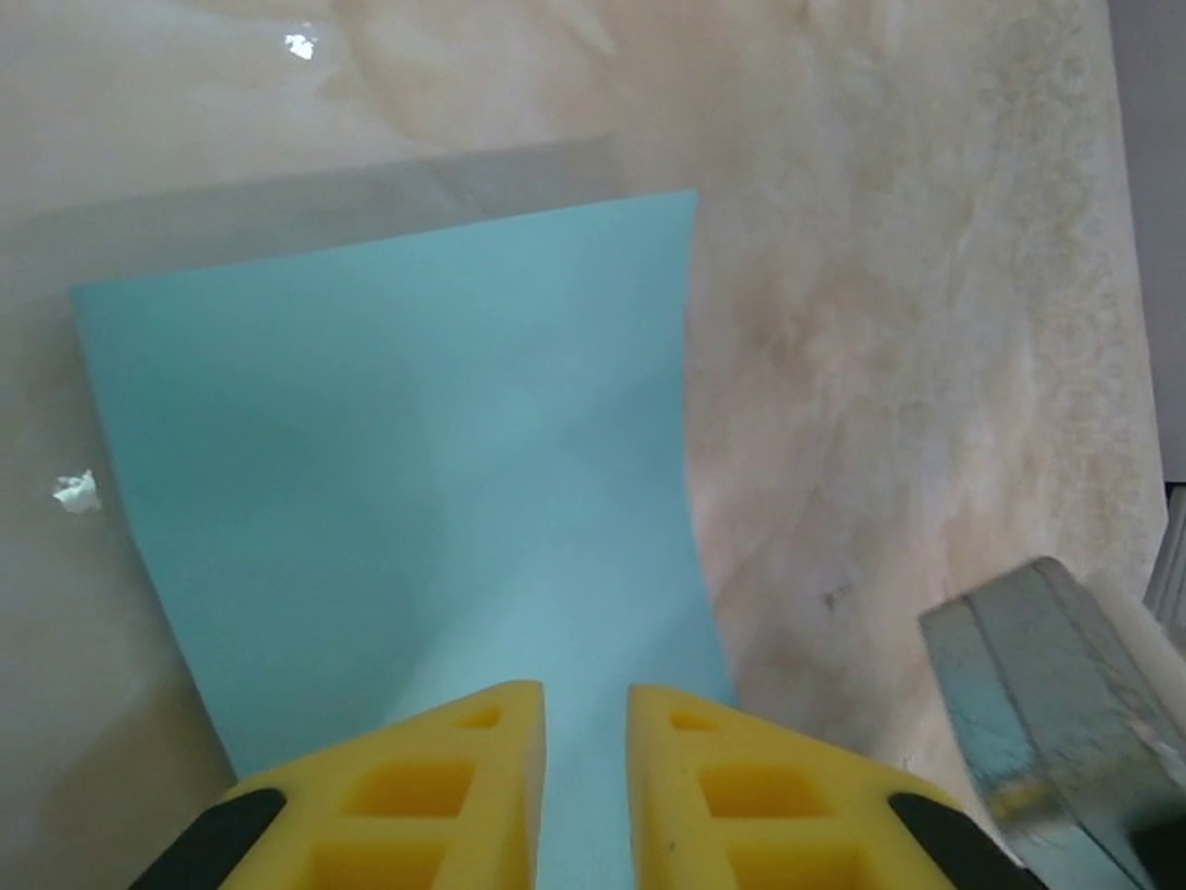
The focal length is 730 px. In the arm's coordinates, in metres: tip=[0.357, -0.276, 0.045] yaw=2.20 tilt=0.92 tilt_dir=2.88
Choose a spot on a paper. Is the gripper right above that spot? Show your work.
Paper: at (397, 453)
Spot straight below the gripper: (458, 679)
Offset right in the picture ≈ -0.010 m
Offset up in the picture ≈ 0.035 m
Picture right, in the arm's axes = (cos(yaw), sin(yaw)) = (cos(2.20), sin(2.20)) = (-0.589, 0.808)
Picture up, in the arm's axes = (-sin(yaw), cos(yaw)) = (-0.808, -0.589)
Move = offset right * picture right + offset up * picture up = -0.010 * (-0.589, 0.808) + 0.035 * (-0.808, -0.589) = (-0.022, -0.029) m
Goal = tip + move = (0.357, -0.276) + (-0.022, -0.029) = (0.335, -0.305) m
Length of the move = sqrt((-0.022)^2 + (-0.029)^2) = 0.036 m
Lined up (within 0.02 m)? 0.036 >= 0.02, so no
